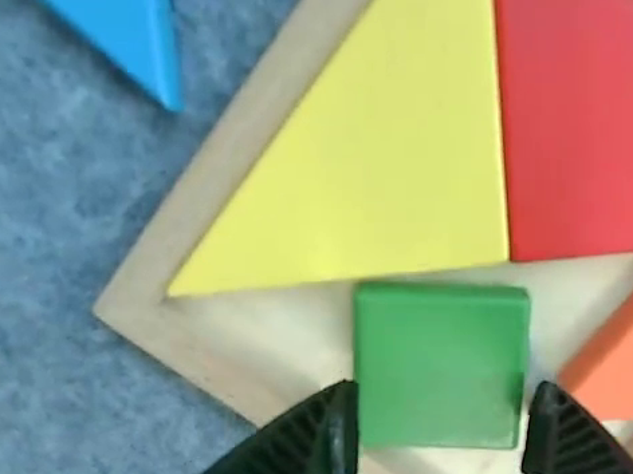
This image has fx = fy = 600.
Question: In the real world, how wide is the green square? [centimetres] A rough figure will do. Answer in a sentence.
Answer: Side to side, the width of the green square is about 4 cm.

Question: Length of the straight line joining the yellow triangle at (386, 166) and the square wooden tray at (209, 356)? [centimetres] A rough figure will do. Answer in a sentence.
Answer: As the crow flies, the yellow triangle at (386, 166) to the square wooden tray is 5 cm.

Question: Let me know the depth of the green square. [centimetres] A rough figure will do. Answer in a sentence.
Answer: The distance from the camera to the green square is 12 cm.

